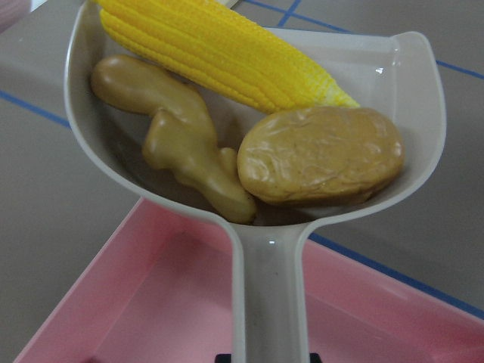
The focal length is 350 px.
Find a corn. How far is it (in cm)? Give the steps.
Location: (218, 53)
Endpoints: (208, 89), (243, 17)
Size in the image = √((243 - 208)² + (89 - 17)²) = 80 px
Real size ≈ 4.3 cm
Depth = focal length · real size / size in the image = 350 · 4.3 / 80 = 18.8 cm
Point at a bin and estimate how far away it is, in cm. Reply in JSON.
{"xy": [151, 302], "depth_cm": 37.8}
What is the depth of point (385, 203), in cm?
16.4
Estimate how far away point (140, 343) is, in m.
0.36
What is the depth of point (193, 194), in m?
0.20
